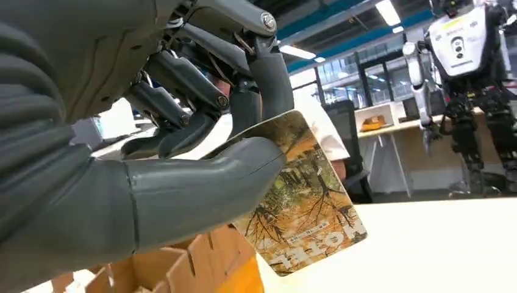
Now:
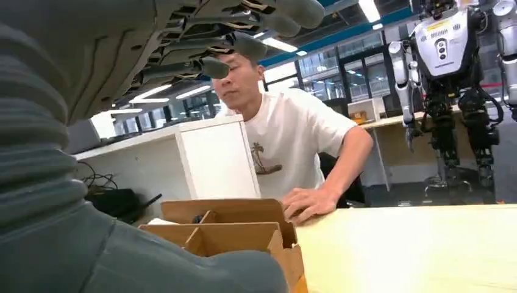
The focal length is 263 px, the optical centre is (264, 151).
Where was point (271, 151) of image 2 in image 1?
hidden
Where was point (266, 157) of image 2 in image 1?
hidden
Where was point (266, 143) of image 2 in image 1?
hidden
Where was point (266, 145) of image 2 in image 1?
hidden
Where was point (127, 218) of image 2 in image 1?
hidden
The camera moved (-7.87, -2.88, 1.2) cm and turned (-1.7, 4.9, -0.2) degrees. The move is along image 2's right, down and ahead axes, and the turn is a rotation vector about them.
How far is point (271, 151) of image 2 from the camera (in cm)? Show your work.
In image 1: hidden, so can't triangulate
Depth ~ 80.2 cm
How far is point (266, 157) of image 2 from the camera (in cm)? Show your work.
In image 1: hidden, so can't triangulate
Depth ~ 81.1 cm
